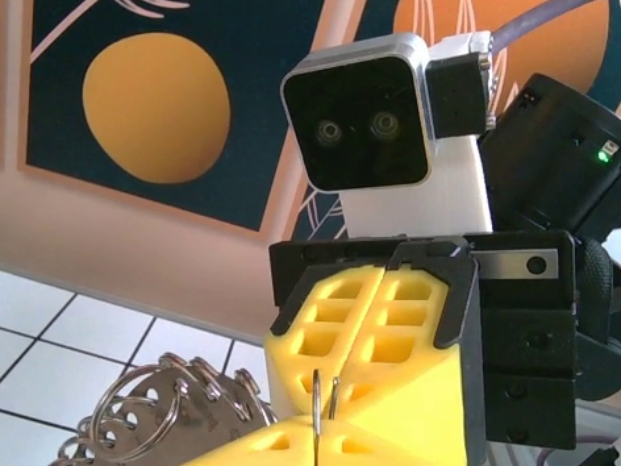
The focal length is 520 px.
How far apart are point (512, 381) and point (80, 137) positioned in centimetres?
61.2

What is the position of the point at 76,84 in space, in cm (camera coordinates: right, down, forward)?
(-27.5, -17.4, 61.5)

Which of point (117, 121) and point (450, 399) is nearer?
point (450, 399)

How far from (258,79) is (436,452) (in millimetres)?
544

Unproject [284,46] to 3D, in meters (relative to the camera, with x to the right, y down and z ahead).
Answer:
(-0.029, -0.206, 0.586)

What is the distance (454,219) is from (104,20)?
0.54 meters

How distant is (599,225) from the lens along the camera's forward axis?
0.772 ft

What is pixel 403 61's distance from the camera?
0.498 feet

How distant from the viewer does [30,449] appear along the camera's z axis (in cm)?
43.1

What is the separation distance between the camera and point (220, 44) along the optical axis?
0.59 meters

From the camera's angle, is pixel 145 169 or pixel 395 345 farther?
pixel 145 169

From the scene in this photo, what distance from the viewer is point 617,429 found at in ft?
2.33

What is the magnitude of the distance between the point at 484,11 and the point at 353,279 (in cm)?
50.6

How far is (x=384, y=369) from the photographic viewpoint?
0.12 meters

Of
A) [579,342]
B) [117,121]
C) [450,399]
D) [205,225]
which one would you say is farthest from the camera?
[205,225]

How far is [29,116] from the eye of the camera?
633 mm

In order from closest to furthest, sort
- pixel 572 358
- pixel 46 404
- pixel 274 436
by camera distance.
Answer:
pixel 274 436 < pixel 572 358 < pixel 46 404

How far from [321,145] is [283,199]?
0.49m

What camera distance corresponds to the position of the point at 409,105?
158 mm

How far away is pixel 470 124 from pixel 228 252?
1.833 ft

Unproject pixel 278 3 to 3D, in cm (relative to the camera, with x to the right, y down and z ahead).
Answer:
(-3.5, -24.6, 56.8)

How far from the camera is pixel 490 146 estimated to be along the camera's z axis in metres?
0.24

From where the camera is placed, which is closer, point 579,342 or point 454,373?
point 454,373
